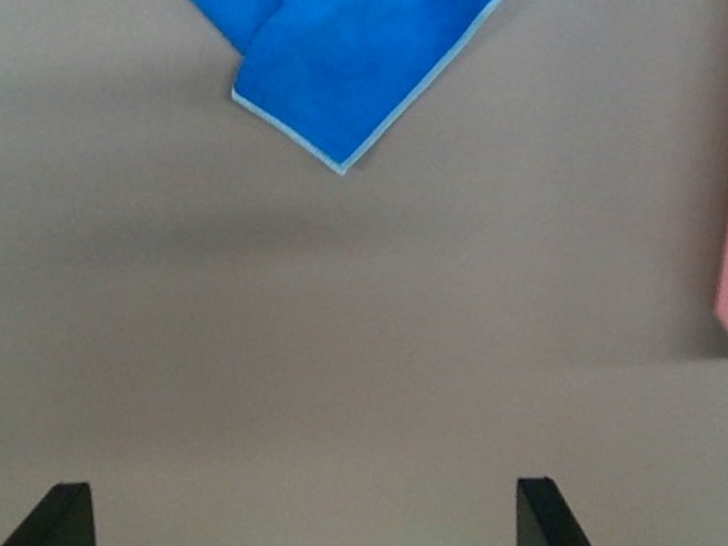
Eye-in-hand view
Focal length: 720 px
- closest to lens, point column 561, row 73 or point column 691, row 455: Point column 561, row 73.
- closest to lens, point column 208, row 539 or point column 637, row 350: Point column 637, row 350.
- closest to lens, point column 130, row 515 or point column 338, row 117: Point column 338, row 117.
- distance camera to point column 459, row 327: 570 millimeters.
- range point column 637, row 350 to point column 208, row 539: 410 millimeters.
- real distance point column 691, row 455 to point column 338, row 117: 409 millimeters.
